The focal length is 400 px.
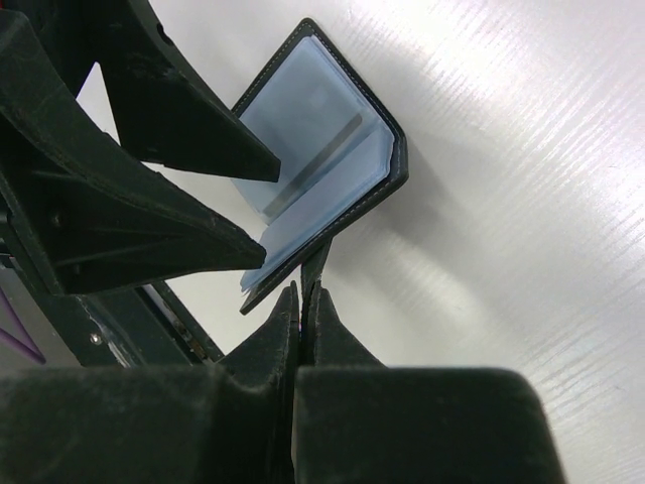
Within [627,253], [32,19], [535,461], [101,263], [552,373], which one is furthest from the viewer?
[552,373]

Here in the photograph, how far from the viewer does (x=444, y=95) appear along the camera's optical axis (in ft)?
0.646

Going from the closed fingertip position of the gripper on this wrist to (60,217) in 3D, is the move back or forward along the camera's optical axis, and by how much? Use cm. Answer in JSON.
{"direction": "back", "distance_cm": 2.2}

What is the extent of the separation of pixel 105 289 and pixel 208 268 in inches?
1.55

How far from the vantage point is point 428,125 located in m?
0.203

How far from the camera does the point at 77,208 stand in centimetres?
12.8

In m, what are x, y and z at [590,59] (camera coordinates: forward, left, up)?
(0.168, -0.114, 0.079)

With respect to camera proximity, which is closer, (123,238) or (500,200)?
(123,238)

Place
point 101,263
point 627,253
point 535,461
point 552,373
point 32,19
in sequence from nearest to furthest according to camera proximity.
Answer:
1. point 535,461
2. point 32,19
3. point 101,263
4. point 627,253
5. point 552,373

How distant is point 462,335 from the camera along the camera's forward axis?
0.213 metres

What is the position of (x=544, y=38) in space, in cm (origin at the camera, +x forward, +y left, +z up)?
(17.4, -9.8, 9.1)

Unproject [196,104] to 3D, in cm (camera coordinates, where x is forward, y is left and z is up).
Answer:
(17.5, 5.8, 6.2)

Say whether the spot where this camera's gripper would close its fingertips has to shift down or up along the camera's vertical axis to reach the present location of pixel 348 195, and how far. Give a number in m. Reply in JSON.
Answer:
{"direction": "up", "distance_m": 0.040}

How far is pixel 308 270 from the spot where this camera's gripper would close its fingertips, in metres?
0.014

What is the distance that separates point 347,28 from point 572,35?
0.356ft

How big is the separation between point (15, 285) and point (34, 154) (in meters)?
0.411

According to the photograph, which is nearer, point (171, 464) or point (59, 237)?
point (171, 464)

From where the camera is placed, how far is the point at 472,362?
0.213 m

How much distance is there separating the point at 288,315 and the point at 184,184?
207mm

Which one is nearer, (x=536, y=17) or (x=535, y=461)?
(x=535, y=461)

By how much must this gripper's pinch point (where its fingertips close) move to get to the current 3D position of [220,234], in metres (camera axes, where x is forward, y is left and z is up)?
(0.001, 0.034, 0.023)

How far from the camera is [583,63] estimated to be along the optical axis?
169 mm

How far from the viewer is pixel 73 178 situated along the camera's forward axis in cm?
11.5

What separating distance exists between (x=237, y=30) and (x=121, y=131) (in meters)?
0.109

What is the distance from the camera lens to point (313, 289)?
0.139 meters

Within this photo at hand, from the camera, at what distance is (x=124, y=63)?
15.9cm

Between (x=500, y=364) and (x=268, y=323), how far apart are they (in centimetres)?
15.3
